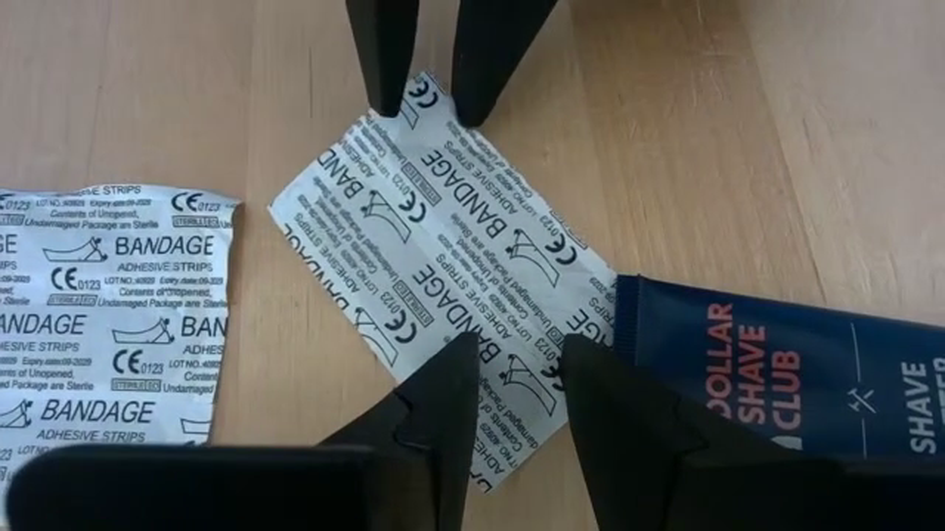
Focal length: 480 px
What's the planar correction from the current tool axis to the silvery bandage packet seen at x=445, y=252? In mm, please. 18 to the left; 20 up
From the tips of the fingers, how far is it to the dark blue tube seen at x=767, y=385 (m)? 0.049
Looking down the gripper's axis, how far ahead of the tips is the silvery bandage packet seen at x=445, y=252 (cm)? 1.3
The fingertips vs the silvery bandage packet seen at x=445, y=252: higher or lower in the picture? lower
